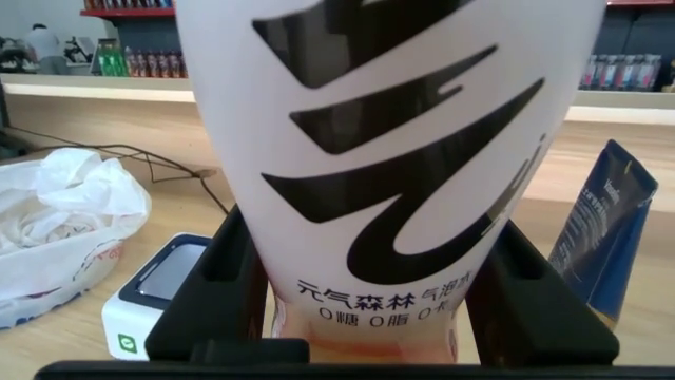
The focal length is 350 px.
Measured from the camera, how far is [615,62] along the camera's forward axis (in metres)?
1.54

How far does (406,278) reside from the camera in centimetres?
7.2

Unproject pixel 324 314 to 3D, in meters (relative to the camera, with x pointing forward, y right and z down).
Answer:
(0.082, -0.003, 0.030)

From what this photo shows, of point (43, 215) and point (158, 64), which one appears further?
point (158, 64)

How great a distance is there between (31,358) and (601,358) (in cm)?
42.0

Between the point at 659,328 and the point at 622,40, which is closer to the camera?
the point at 659,328

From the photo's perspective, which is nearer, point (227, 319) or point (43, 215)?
point (227, 319)

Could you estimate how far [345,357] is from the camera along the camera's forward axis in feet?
0.29

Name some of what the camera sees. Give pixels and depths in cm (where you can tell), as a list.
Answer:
- blue pouch (606,243)
- scanner (158,296): 27.4 cm
- bottle (390,158): 5.4 cm

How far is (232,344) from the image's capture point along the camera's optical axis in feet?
0.20

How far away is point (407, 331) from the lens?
0.278 feet

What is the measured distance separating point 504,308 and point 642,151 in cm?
53.2

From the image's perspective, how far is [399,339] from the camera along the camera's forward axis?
8.6cm

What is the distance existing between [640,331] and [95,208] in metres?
0.57

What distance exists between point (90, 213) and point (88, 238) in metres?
0.05

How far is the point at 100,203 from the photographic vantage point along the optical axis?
393 millimetres

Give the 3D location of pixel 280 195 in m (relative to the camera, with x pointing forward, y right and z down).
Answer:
(0.063, -0.010, 0.001)

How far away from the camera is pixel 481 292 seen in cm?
8.8
